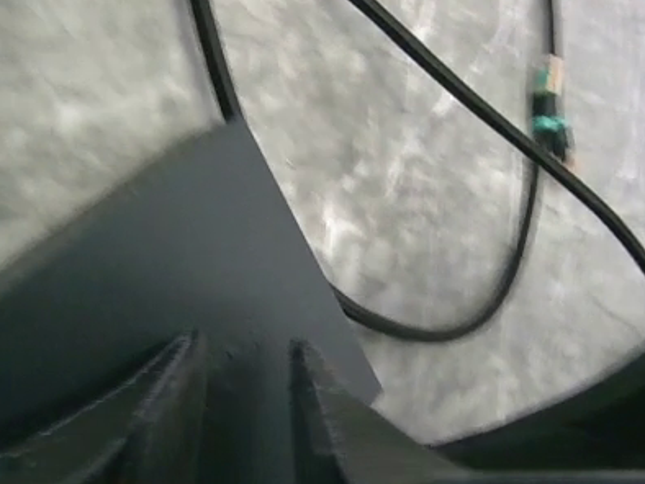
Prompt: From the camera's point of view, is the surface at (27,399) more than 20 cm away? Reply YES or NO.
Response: NO

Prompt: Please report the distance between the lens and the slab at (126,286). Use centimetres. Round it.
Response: 14 cm

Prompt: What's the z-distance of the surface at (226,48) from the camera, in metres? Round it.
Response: 0.21 m

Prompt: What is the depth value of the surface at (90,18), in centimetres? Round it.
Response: 17 cm

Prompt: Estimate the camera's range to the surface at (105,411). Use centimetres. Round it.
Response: 9 cm

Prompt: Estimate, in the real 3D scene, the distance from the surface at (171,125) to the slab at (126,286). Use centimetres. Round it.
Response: 6 cm

